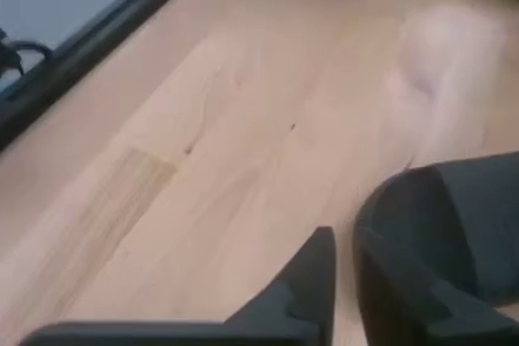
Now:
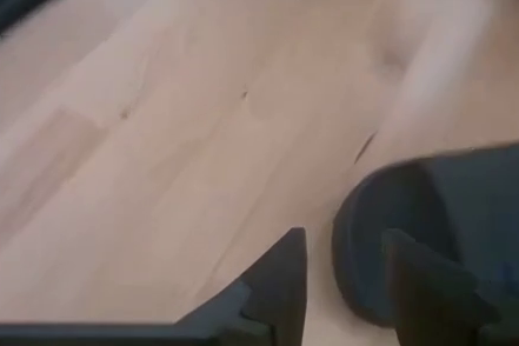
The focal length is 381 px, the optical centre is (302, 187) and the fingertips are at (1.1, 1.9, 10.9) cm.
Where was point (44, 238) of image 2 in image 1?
[130, 266]
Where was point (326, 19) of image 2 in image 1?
[359, 50]
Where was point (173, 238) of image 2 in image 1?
[245, 259]
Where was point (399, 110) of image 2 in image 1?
[432, 131]
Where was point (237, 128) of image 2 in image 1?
[290, 157]
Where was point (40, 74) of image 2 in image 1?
[111, 117]
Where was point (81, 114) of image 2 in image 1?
[150, 152]
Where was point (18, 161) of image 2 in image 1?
[99, 198]
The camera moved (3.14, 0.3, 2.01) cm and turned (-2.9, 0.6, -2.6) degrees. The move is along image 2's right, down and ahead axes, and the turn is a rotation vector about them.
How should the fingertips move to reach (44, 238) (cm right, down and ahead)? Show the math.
Same point in image 1: (130, 266)
Lens distortion: small
Without the rotation = (130, 266) rotated by (2.9, -0.6, 2.6) degrees = (124, 239)
Shift in x = 124 - 44 = 80 px
Pixels from centre = 124 - 302 = -178 px
Depth = (focal length * move right - pixels from centre * move ahead) / shift = (381 * 3.14 - (-178) * 2.01) / 80 = (1196.34 - (-357.78)) / 80 = 1554.12 / 80 = 19.4 cm
Right of the camera: about -13.3 cm
Down from the camera: about 2.6 cm
From the fingertips = (right, down, depth) - fingertips = (-13.3, 2.6, 19.4) - (1.1, 1.9, 10.9) = (-14.4, 0.7, 8.5) cm
If I closed now, would that point be between the fingertips? no
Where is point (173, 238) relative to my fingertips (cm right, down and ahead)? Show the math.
Same point in image 1: (245, 259)
Lens distortion: small
Without the rotation = (245, 259) rotated by (2.9, -0.6, 2.6) degrees = (239, 237)
Shift in x = 239 - 173 = 66 px
Pixels from centre = 239 - 302 = -63 px
Depth = (focal length * move right - pixels from centre * move ahead) / shift = (381 * 3.14 - (-63) * 2.01) / 66 = (1196.34 - (-126.63)) / 66 = 1322.97 / 66 = 20.0 cm
Right of the camera = (x - centre x) * depth / focal length = (173 - 302) * 20.0 / 381 = -6.8 cm
Down from the camera = (y - centre y) * depth / focal length = (238 - 187) * 20.0 / 381 = 2.7 cm
From the fingertips = (right, down, depth) - fingertips = (-6.8, 2.7, 20.0) - (1.1, 1.9, 10.9) = (-7.9, 0.8, 9.1) cm
If I closed now, would that point be between the fingertips? no
